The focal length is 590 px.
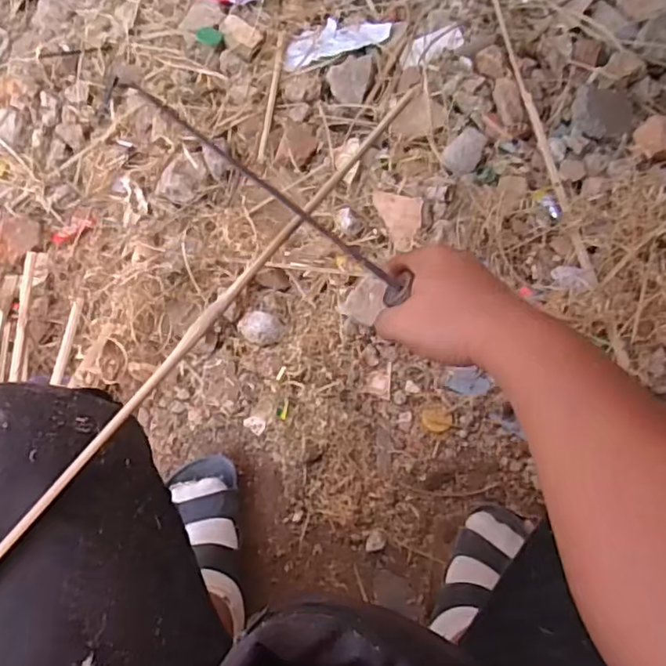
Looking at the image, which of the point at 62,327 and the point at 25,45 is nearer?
the point at 62,327

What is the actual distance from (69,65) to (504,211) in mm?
751

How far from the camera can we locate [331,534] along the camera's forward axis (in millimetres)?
733

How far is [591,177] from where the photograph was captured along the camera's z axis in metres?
0.853

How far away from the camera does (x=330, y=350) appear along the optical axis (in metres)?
0.794

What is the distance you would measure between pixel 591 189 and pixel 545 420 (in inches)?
24.82

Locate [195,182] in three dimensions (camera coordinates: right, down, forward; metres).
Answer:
(-0.206, -0.225, 0.884)

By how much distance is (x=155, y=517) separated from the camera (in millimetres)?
377

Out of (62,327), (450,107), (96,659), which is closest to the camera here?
(96,659)

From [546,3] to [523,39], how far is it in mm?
115

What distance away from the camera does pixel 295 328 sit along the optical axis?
32.05 inches

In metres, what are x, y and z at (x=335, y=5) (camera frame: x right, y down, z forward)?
(0.005, -0.577, 1.041)

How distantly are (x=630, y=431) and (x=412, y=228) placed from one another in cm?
59.1

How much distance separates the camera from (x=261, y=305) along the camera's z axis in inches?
32.23

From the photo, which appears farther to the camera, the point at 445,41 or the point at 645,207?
the point at 445,41

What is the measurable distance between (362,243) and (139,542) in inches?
23.01

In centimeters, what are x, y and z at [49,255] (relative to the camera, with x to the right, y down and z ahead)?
(-41.4, -11.4, 86.2)

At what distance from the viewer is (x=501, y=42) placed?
95.9cm

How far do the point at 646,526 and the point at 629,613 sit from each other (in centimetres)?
4.0

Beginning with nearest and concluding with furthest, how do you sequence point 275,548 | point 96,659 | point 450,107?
point 96,659 → point 275,548 → point 450,107

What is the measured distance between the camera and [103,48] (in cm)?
100.5

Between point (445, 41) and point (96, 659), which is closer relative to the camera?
point (96, 659)

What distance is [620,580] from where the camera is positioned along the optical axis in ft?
0.887
